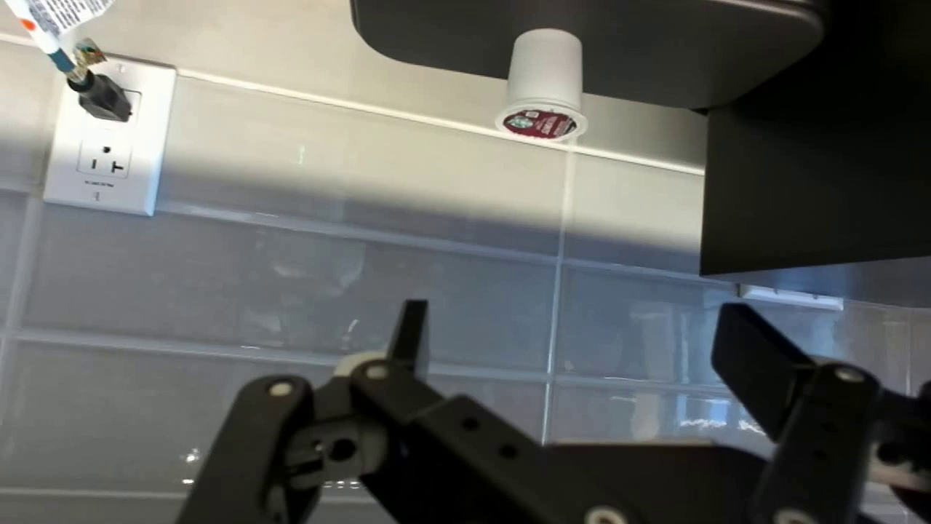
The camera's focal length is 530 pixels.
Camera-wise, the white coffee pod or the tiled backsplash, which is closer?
The white coffee pod.
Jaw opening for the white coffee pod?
1.6 inches.
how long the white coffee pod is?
2.3 inches.
